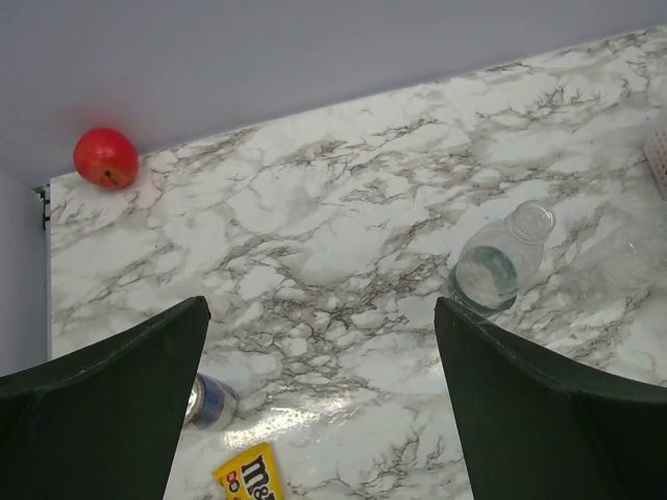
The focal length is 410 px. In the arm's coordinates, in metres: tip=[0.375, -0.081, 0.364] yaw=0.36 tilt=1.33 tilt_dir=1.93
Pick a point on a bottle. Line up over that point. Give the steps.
Bottle: at (501, 257)
Going straight down, the gripper lands at: (339, 405)
Error right in the image ≈ 0.137 m
Error up in the image ≈ 0.094 m
Image right, in the arm's axes = (cos(yaw), sin(yaw)) = (cos(0.36), sin(0.36)) = (0.936, 0.352)
Image up, in the arm's axes = (-sin(yaw), cos(yaw)) = (-0.352, 0.936)
Move = error right × image right + error up × image up = 0.137 × (0.936, 0.352) + 0.094 × (-0.352, 0.936) = (0.095, 0.136) m
Target = tip + move = (0.375, -0.081) + (0.095, 0.136) = (0.470, 0.055) m
Distance to move = √(0.095² + 0.136²) = 0.166 m
Lined up to begin with (within 0.02 m)? 0.166 ≥ 0.02, so no
